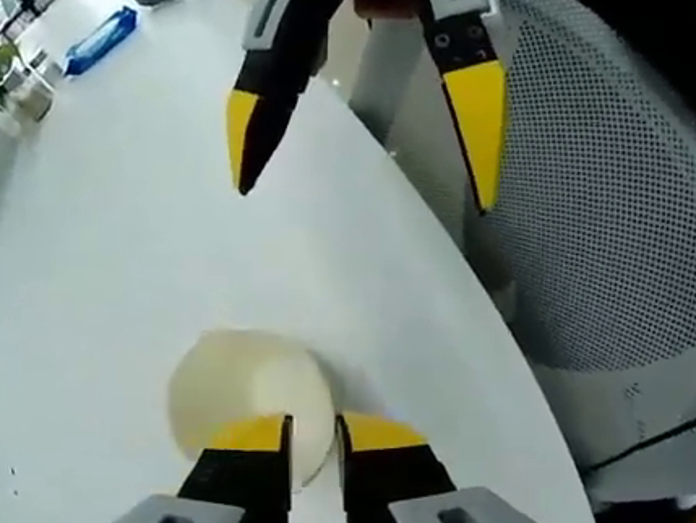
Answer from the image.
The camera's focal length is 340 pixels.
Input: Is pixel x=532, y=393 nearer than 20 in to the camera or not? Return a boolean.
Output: true
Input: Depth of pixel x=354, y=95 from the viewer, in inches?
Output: I'd estimate 12.0 in.
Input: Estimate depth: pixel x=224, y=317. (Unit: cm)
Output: I'd estimate 26.1 cm.
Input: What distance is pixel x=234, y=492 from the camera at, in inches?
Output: 2.4 in or so.
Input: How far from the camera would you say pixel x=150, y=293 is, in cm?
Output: About 27.6 cm from the camera.
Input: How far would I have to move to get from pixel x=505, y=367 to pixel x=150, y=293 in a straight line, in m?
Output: Approximately 0.304 m.
